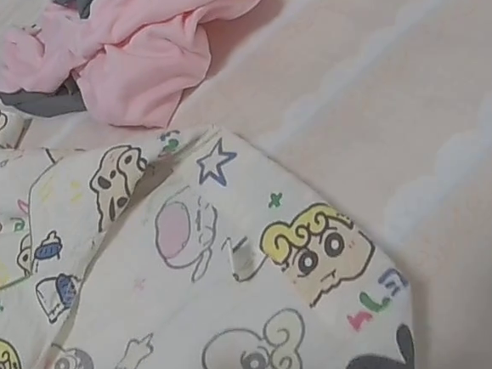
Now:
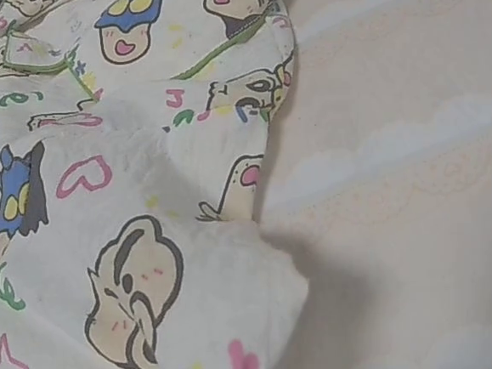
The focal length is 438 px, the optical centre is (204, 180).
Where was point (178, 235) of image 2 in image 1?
moved
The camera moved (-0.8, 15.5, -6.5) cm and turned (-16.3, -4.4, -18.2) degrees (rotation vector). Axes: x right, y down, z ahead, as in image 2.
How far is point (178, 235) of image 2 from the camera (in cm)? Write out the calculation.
In image 1: it moved, so can't triangulate
Estimated depth ≈ 10.0 cm
